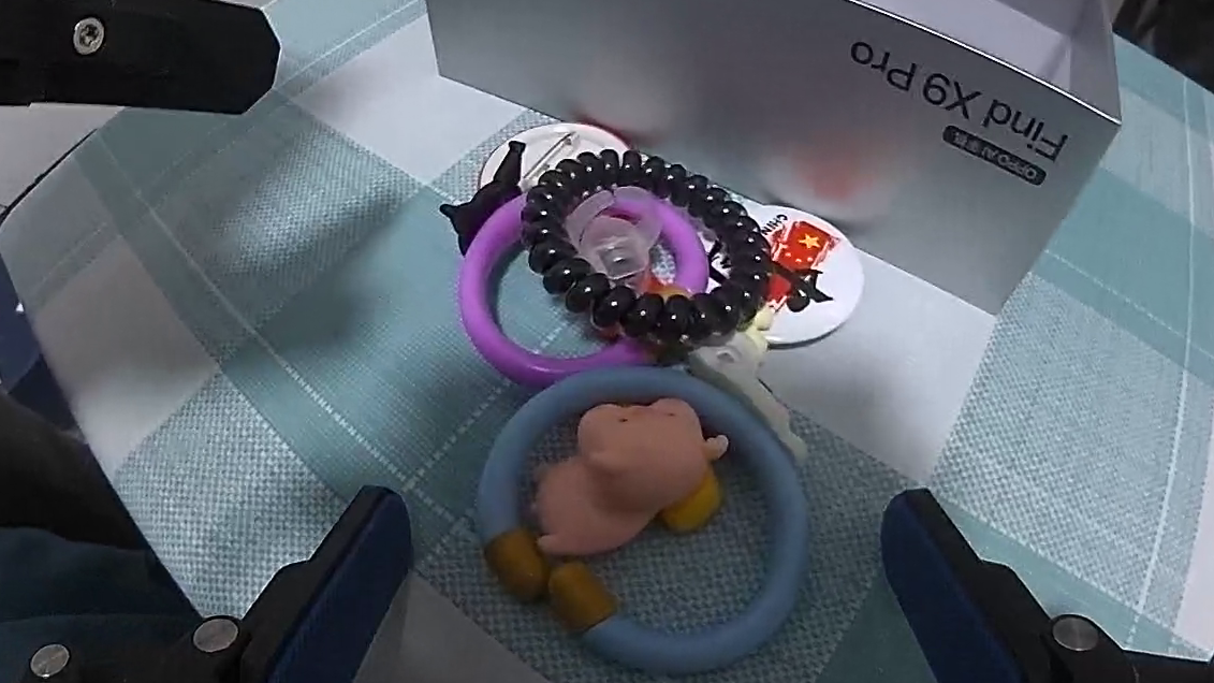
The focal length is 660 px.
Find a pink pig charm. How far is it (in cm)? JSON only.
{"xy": [641, 460], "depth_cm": 10.5}
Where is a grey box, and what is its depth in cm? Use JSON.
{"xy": [844, 48], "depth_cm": 12.1}
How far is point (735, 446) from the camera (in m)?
0.12
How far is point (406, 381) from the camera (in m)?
0.13
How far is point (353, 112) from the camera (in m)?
0.18
